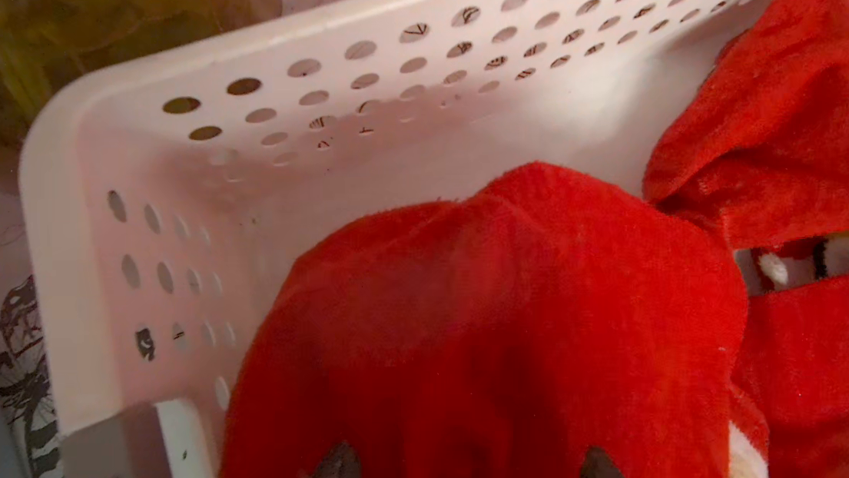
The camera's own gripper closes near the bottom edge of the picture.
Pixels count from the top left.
Does the ray from the fingers go within 2 in of the white basket seen at (x=317, y=48)? Reply YES or NO.
Answer: NO
how far away is the white basket seen at (x=317, y=48) from the camera in this shot
Measure in inches. Just the number.
Answer: 5
